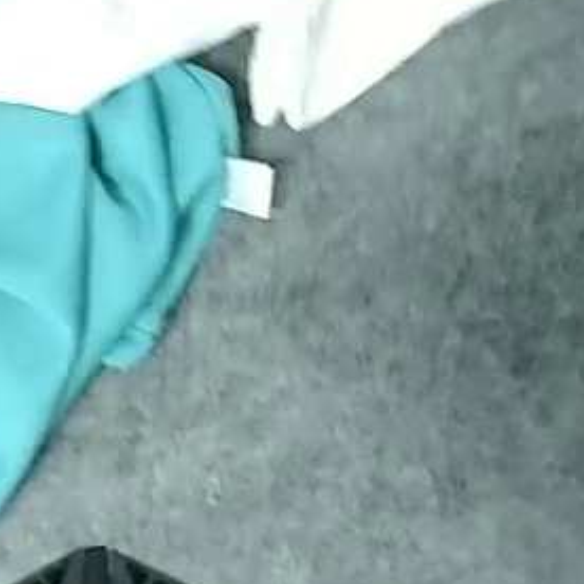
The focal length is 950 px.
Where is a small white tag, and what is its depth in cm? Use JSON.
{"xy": [250, 178], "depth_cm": 24.2}
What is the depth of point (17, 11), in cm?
23.2
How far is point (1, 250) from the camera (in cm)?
23.5
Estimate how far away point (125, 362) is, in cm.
24.8
